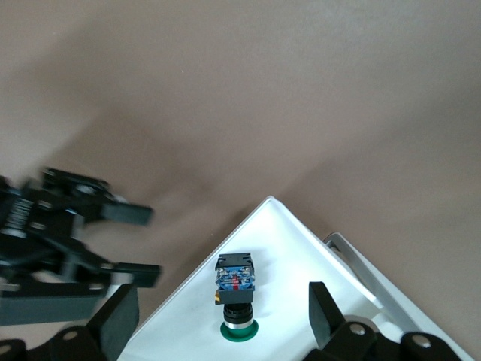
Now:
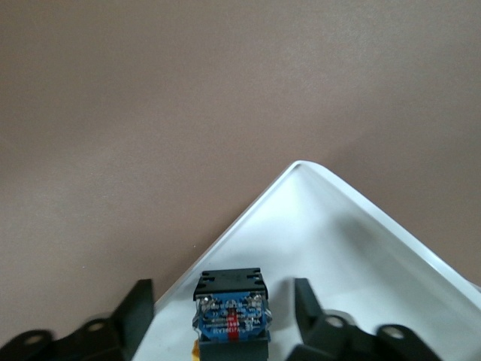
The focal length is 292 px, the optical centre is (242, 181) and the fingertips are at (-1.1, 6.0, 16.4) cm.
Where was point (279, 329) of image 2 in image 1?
[261, 284]
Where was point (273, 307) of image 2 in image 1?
[257, 273]
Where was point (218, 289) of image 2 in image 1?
[228, 265]
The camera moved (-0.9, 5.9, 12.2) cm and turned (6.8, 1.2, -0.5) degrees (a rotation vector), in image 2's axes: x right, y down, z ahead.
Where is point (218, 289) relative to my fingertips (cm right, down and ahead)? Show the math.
Same point in image 1: (228, 265)
Lens distortion: small
Corrected for the turn = (228, 265) rotated by (-6.8, -1.2, 0.5) degrees = (220, 304)
Shift in y = 304 - 289 = 15 px
Pixels from centre = 304 - 181 = 123 px
Depth = (focal length * move down - pixels from centre * move ahead) / shift = (292 * 5.9 - 123 * 12.2) / 15 = (1722.8 - 1500.6) / 15 = 222.2 / 15 = 14.8 cm
Right of the camera = (x - centre x) * depth / focal length = (218 - 242) * 14.8 / 292 = -1.2 cm
Down from the camera = (y - centre y) * depth / focal length = (289 - 181) * 14.8 / 292 = 5.5 cm
From the fingertips = (right, down, depth) - fingertips = (-1.2, 5.5, 14.8) - (-1.1, 6.0, 16.4) = (-0.1, -0.5, -1.6) cm
Between the fingers? yes
